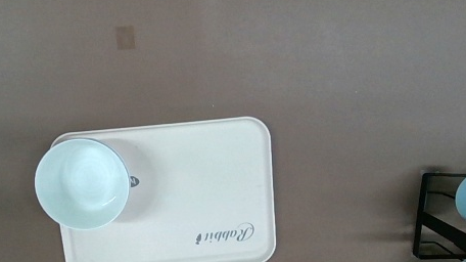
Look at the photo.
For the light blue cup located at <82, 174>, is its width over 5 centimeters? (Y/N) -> Y
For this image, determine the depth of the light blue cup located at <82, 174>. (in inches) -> 21.4 inches
